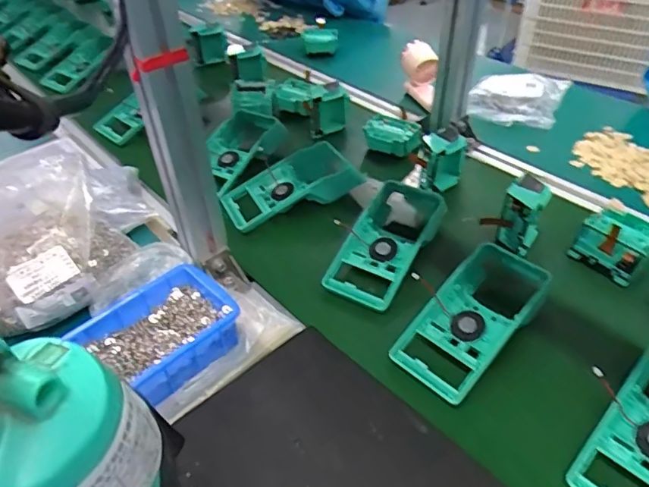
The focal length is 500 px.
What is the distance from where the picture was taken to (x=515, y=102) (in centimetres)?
83.9

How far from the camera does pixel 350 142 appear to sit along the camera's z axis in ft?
2.71

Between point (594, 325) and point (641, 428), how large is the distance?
14.7cm

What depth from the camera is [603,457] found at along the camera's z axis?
1.334 ft

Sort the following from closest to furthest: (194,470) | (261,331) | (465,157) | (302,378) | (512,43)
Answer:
(194,470), (302,378), (261,331), (465,157), (512,43)

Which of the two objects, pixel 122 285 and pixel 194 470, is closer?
pixel 194 470

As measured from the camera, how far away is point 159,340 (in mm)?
508

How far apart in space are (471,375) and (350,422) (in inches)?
5.02

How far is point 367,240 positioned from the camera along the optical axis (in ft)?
2.03

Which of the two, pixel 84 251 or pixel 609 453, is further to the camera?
pixel 84 251

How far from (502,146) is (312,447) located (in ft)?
1.91

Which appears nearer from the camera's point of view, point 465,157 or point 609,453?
point 609,453

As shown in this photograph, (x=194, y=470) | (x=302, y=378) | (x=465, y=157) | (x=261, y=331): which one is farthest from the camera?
(x=465, y=157)

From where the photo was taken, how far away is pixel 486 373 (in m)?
0.47

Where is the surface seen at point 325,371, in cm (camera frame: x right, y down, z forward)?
(0.1, 11.4, 45.1)

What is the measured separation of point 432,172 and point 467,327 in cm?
25.9

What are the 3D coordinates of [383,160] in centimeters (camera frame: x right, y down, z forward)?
(9.2, -13.0, 79.0)

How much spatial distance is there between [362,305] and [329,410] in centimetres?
14.8

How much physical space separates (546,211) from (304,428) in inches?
15.73

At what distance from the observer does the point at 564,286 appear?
585 millimetres

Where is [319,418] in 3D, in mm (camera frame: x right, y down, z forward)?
(-4, 146, 421)

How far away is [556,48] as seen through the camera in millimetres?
2263

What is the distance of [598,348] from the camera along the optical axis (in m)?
0.53
